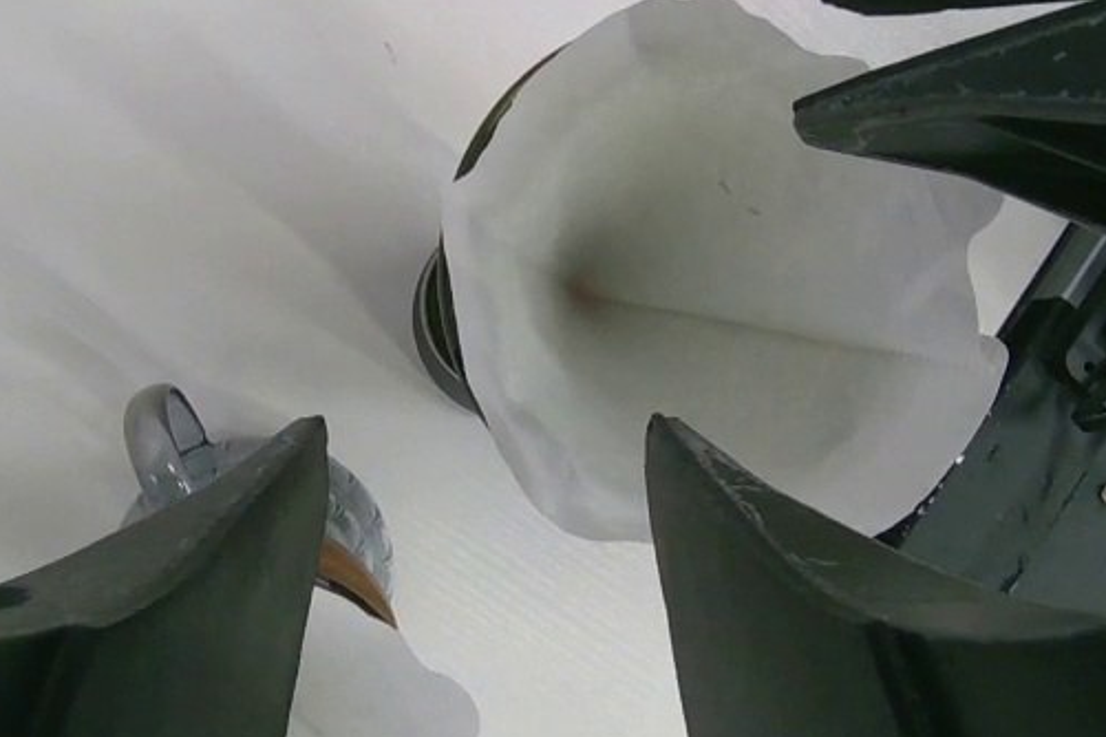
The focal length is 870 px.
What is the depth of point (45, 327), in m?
0.346
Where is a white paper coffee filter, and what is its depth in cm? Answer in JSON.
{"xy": [656, 254], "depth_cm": 21.9}
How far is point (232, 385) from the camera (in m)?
0.359
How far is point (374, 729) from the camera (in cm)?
21.5
